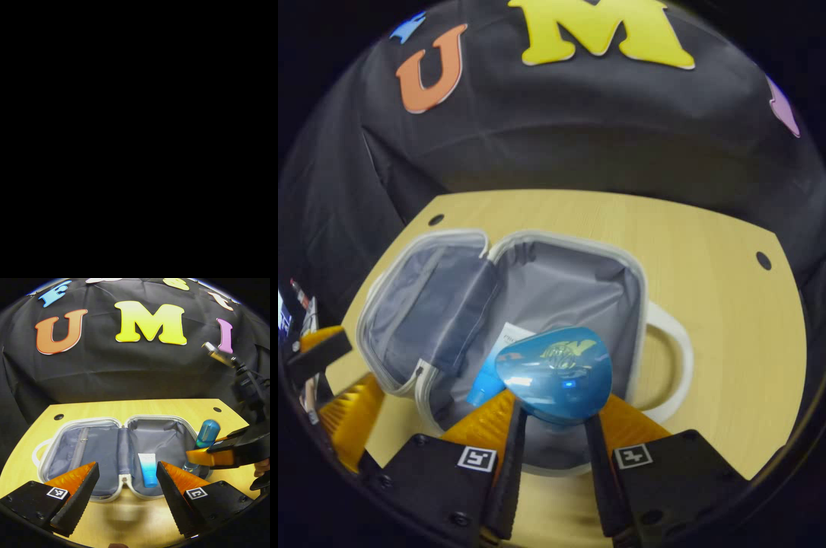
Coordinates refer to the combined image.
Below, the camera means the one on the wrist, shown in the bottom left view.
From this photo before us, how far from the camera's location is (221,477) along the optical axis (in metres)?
0.24

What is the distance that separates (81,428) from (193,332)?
72.3 centimetres

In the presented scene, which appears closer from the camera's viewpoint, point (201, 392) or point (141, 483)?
point (141, 483)

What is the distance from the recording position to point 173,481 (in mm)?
91

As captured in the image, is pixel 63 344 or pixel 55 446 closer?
pixel 55 446

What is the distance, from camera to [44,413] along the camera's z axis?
520 mm

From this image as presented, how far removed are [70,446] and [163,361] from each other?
561 mm

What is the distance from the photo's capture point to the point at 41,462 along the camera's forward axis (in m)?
0.20

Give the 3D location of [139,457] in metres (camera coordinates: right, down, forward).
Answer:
(0.013, 0.140, 0.313)

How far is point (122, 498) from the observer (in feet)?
0.69

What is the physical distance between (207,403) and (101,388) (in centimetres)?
62.4

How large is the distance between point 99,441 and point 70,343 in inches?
20.59

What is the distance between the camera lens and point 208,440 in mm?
178

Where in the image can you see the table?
(131, 407)

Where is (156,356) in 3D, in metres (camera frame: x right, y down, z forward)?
(0.105, -0.308, 0.503)

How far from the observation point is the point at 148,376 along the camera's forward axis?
1.855 ft

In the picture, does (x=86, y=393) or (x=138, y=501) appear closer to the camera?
(x=138, y=501)

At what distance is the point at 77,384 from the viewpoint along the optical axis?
0.55 meters
